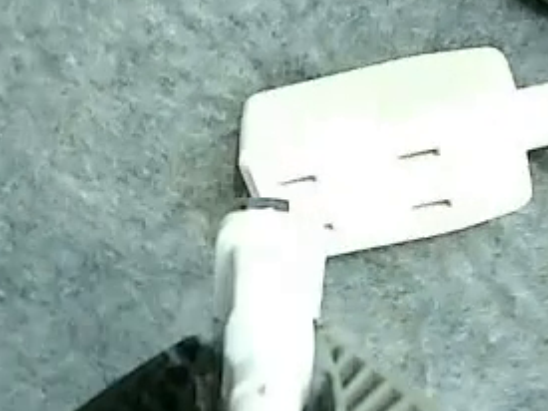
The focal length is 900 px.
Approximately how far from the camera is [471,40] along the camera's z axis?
0.177 meters

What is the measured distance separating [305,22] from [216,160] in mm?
33

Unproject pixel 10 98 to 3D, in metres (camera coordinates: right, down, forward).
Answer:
(-0.051, -0.021, 0.176)

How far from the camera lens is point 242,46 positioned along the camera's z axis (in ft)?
0.573

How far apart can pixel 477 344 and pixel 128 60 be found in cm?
9.9

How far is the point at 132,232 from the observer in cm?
18.8

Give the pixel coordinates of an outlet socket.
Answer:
(389, 140)

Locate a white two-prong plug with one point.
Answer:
(272,276)

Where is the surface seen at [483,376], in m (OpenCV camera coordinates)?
(0.048, 0.039, 0.207)

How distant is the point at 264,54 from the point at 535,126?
0.178 ft

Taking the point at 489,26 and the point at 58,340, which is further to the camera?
the point at 58,340

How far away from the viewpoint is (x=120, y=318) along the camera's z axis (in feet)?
0.643

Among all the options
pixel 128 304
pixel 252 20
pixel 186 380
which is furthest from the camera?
pixel 128 304

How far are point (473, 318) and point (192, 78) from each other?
8.2 centimetres

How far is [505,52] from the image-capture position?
0.584 feet

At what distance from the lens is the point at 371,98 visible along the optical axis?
176 mm

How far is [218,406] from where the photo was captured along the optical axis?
11.9 centimetres

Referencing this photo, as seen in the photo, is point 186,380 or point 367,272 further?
point 367,272

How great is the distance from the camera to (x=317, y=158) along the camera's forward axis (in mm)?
176
